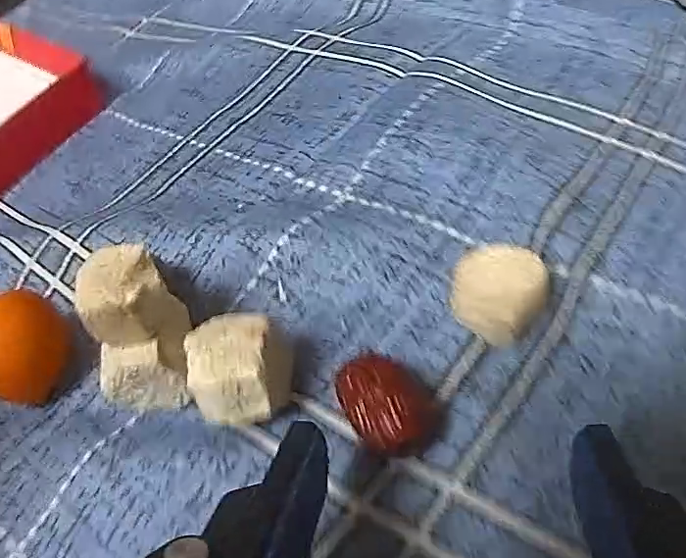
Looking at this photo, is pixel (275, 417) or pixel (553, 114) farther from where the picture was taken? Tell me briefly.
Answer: Farther: pixel (553, 114)
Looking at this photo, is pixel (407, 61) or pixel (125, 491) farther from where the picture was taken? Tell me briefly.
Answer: Farther: pixel (407, 61)
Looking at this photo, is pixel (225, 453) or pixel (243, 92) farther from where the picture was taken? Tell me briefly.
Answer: Farther: pixel (243, 92)
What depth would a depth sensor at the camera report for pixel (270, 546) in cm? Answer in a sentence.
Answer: I'd say 8.1 cm.
